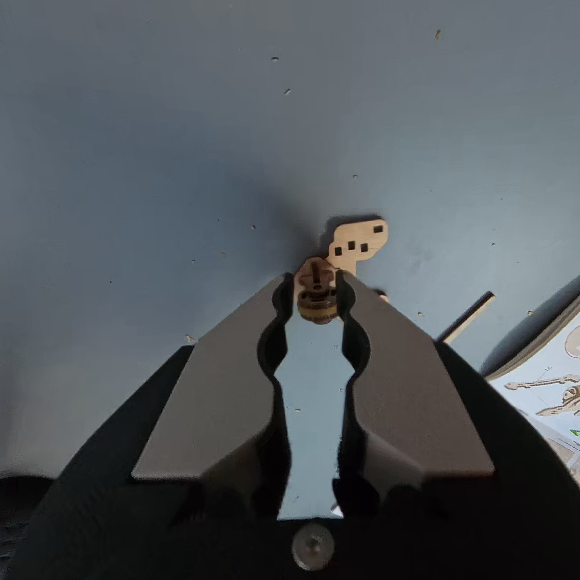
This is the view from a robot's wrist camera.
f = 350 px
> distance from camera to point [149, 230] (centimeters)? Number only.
16.8
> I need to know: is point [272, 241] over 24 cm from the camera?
no
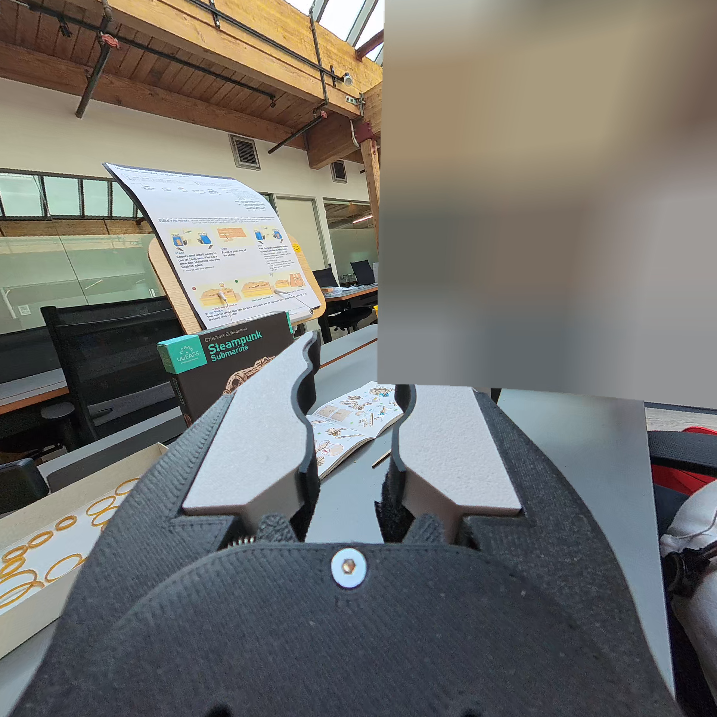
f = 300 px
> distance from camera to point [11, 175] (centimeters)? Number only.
285.3
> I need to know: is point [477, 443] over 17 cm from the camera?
no
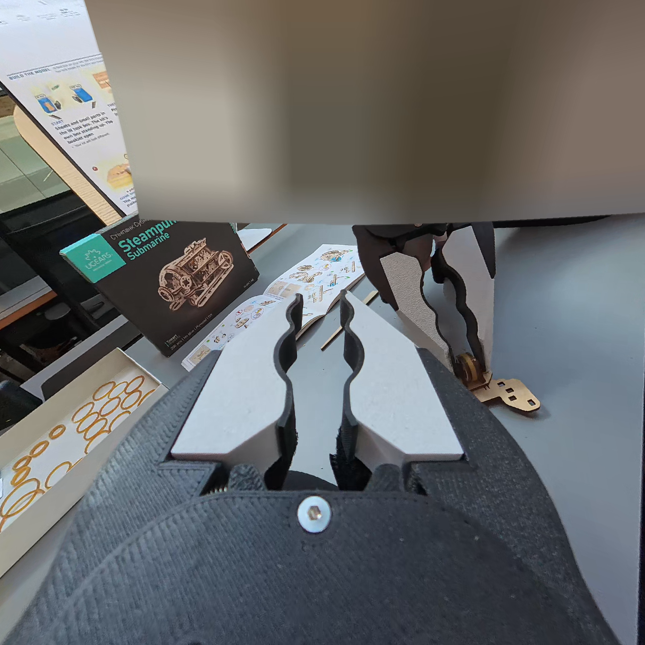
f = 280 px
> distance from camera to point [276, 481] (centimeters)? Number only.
19.8
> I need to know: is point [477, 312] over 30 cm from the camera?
no
